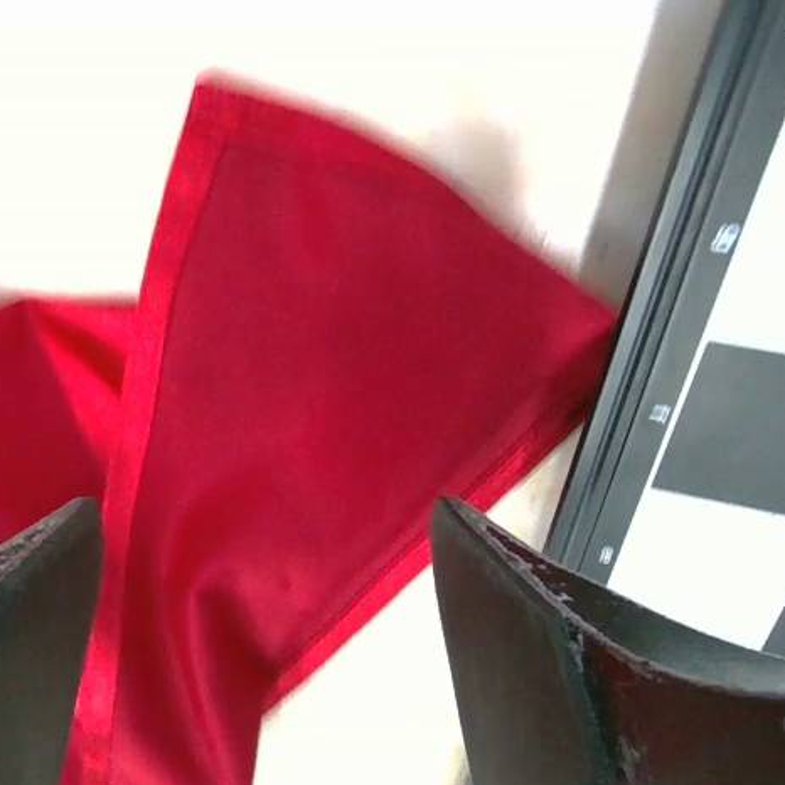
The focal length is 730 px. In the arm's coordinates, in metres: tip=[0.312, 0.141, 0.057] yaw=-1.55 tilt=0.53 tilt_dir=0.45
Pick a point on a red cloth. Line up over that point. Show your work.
Red cloth: pixel (346, 369)
Where the gripper would land: (303, 435)
Gap right in the picture ≈ 0.010 m
Gap up in the picture ≈ 0.018 m
Picture right, in the arm's axes = (cos(yaw), sin(yaw)) = (cos(-1.55), sin(-1.55)) = (0.021, -1.000)
Picture up, in the arm's axes = (-sin(yaw), cos(yaw)) = (1.000, 0.021)
Move = gap right × picture right + gap up × picture up = 0.010 × (0.021, -1.000) + 0.018 × (1.000, 0.021) = (0.018, -0.010) m
New position = tip + move = (0.312, 0.141) + (0.018, -0.010) = (0.330, 0.131) m
Length of the move = √(0.018² + (-0.010)²) = 0.021 m
Already lined up (within 0.02 m)? 0.021 ≥ 0.02, so no
